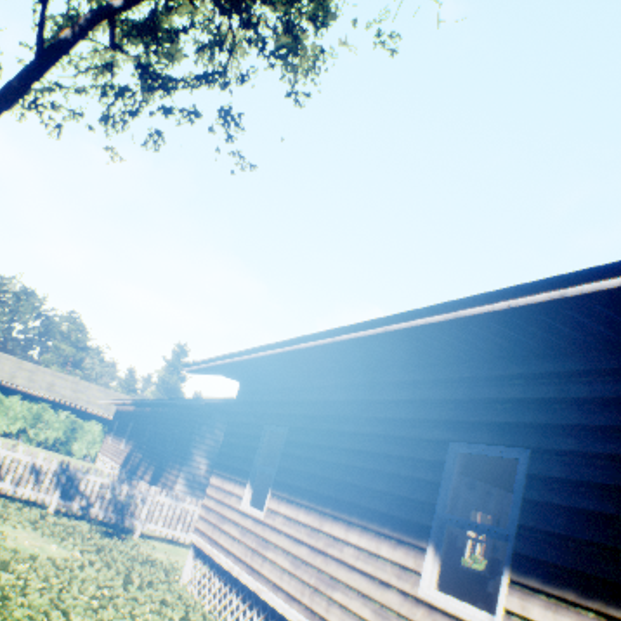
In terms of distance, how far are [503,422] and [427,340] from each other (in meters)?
1.11

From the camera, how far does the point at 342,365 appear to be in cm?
829

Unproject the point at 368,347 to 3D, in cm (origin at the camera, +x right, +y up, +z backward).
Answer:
(69, -49, -704)

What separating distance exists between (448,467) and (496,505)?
1056cm

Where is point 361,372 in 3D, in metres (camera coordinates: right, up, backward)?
(0.72, -0.94, -8.32)

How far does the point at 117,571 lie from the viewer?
10.5 m

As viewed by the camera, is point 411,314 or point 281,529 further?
point 281,529

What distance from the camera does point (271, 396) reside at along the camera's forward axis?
1080 cm

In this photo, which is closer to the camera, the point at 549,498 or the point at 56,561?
the point at 549,498

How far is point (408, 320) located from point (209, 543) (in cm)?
745

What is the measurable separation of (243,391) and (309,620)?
580cm

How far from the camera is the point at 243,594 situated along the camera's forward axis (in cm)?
889

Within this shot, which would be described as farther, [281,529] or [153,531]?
[153,531]

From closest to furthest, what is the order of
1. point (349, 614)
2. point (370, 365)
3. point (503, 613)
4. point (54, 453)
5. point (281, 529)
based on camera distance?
point (503, 613) < point (349, 614) < point (370, 365) < point (281, 529) < point (54, 453)

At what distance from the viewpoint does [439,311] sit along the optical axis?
202 inches

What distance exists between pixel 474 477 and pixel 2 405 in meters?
32.6

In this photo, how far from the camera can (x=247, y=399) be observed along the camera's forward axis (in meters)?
11.8

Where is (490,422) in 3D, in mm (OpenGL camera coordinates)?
(1791, -1159, -5856)

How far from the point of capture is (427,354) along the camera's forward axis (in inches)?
262

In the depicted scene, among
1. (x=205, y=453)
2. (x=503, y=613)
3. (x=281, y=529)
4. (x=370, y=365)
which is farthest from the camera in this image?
(x=205, y=453)

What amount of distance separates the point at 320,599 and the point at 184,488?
13767mm

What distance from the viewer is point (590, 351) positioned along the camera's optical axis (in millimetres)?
5214

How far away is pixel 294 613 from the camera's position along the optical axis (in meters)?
7.20
